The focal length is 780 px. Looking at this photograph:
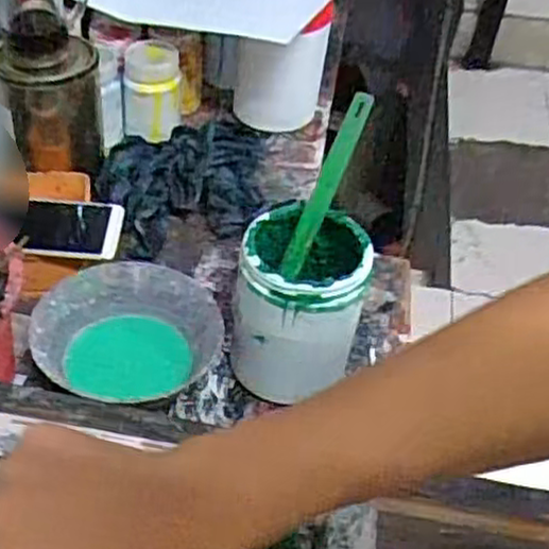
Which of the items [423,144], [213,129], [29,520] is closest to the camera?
[29,520]

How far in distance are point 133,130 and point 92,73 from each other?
0.444 feet

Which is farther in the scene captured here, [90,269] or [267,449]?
[90,269]

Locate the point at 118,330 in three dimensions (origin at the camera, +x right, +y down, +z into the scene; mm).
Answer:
(-143, 51, 697)

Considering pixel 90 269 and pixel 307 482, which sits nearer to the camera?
pixel 307 482

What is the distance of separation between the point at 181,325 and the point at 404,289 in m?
0.233

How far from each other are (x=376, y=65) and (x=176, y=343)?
2.205 m

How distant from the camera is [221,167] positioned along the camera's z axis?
2.903 ft

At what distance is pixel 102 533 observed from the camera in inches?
10.55

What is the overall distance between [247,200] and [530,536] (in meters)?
0.515

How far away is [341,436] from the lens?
32.1 cm

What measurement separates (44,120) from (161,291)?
0.828ft

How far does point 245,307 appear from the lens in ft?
2.059

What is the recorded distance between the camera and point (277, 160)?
3.114 feet

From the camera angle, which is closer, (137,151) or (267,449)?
(267,449)

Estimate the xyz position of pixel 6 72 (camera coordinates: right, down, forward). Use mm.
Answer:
(-264, -196, 771)

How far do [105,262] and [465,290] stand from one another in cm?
145.9

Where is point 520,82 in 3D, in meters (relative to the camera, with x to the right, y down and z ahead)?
(0.730, -0.565, 2.602)

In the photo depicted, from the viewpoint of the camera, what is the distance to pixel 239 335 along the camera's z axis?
649 millimetres

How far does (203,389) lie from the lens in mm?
672

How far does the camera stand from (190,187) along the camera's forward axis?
845 millimetres

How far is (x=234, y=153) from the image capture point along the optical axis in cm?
91.9

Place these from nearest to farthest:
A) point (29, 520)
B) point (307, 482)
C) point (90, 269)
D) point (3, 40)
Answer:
1. point (29, 520)
2. point (307, 482)
3. point (90, 269)
4. point (3, 40)
